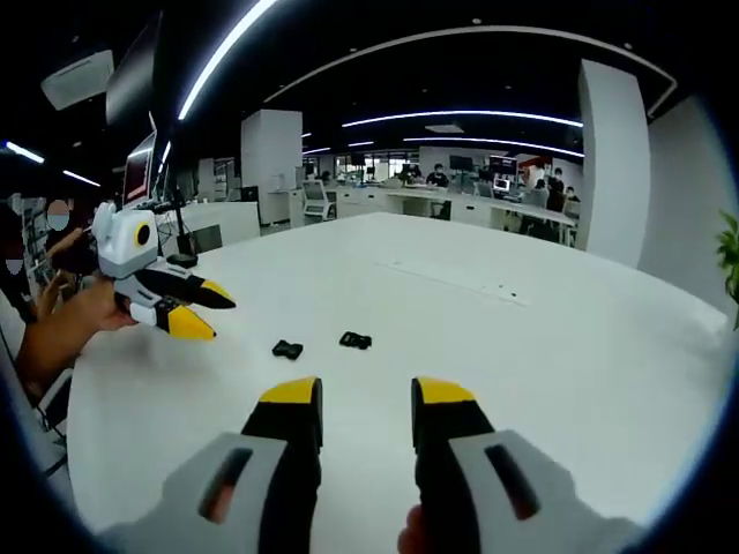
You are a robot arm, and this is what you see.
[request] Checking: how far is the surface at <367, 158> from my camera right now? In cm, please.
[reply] Approximately 483.5 cm.
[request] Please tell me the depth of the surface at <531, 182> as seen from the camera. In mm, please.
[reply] About 3348 mm.
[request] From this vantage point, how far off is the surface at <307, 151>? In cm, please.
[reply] About 494.2 cm.
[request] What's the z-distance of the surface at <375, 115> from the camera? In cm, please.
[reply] Roughly 419.0 cm from the viewpoint.
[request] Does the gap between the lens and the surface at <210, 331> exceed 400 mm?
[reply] No.
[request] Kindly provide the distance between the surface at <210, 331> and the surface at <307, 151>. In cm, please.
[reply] Looks like 571.2 cm.
